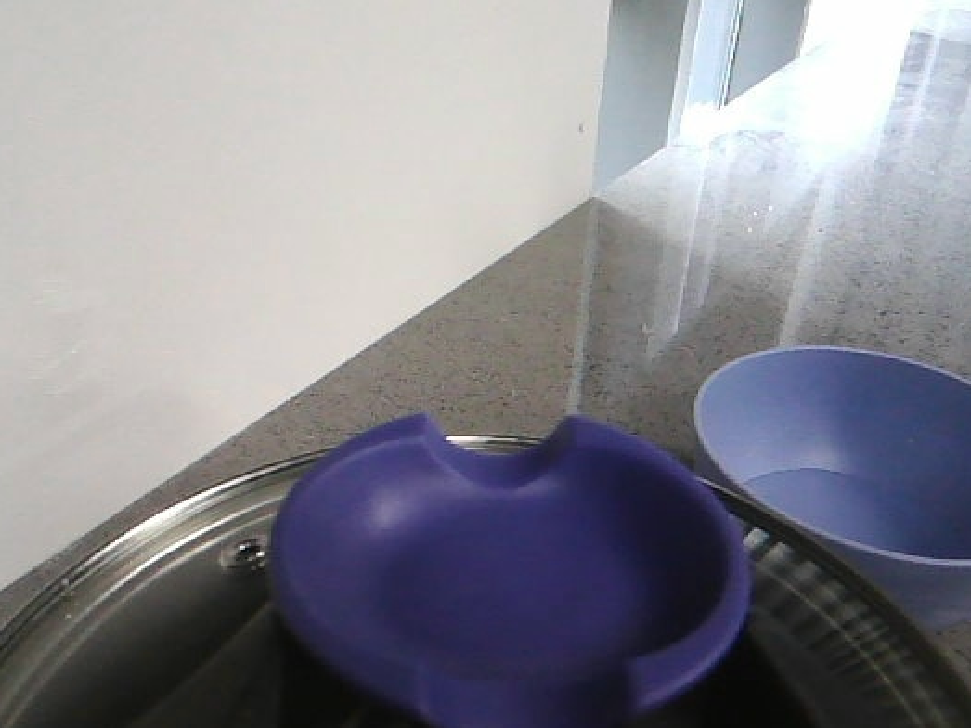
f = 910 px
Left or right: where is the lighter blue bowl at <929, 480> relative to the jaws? Right.
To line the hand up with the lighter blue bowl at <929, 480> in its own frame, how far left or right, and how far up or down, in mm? Shift 193 mm right and 109 mm down.
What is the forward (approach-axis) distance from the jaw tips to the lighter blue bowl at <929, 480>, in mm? Looks like 286 mm.
